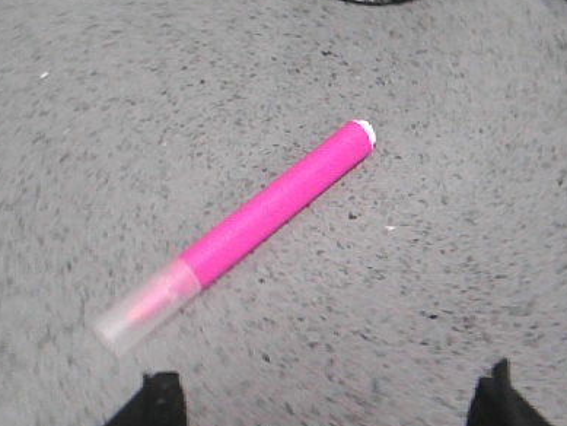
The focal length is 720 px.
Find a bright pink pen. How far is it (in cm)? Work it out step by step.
Pixel: (289, 194)
Opposite edges: (105, 340), (373, 128)
Apparent size = √((373 - 105)² + (340 - 128)²) = 342 px
Physical size ≈ 12.8 cm
Depth = focal length × physical size / apparent size = 720 × 12.8 / 342 = 26.9 cm
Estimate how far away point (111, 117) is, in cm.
29.7
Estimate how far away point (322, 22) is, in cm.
34.1
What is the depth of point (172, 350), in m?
0.240
